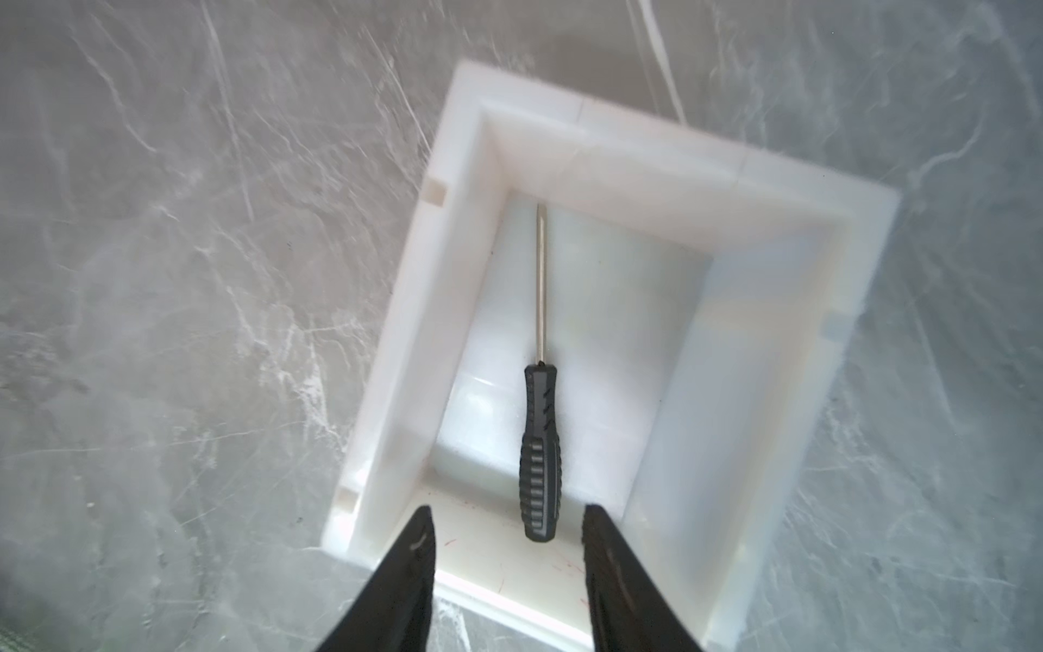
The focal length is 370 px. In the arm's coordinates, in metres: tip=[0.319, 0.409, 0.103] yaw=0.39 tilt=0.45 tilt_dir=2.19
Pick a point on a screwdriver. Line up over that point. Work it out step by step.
Screwdriver: at (541, 446)
Where the gripper would land: (533, 435)
Offset right in the image ≈ 0.003 m
Offset up in the image ≈ -0.005 m
Image right, in the arm's axes = (cos(yaw), sin(yaw)) = (cos(0.39), sin(0.39)) = (0.925, 0.380)
Image up, in the arm's axes = (-sin(yaw), cos(yaw)) = (-0.380, 0.925)
Move = offset right * image right + offset up * image up = 0.003 * (0.925, 0.380) + (-0.005) * (-0.380, 0.925) = (0.005, -0.003) m
Target = tip + move = (0.319, 0.409) + (0.005, -0.003) = (0.324, 0.406) m
Length of the move = sqrt(0.005^2 + (-0.003)^2) = 0.006 m
Lined up to begin with (within 0.02 m)? 0.006 < 0.02, so yes
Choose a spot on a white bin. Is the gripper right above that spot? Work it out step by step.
White bin: at (653, 232)
Where the gripper would land: (533, 435)
Offset right in the image ≈ 0.054 m
Offset up in the image ≈ 0.089 m
Image right, in the arm's axes = (cos(yaw), sin(yaw)) = (cos(0.39), sin(0.39)) = (0.925, 0.380)
Image up, in the arm's axes = (-sin(yaw), cos(yaw)) = (-0.380, 0.925)
Move = offset right * image right + offset up * image up = 0.054 * (0.925, 0.380) + 0.089 * (-0.380, 0.925) = (0.016, 0.103) m
Target = tip + move = (0.319, 0.409) + (0.016, 0.103) = (0.335, 0.512) m
Length of the move = sqrt(0.016^2 + 0.103^2) = 0.104 m
Lined up (within 0.02 m)? 0.104 >= 0.02, so no
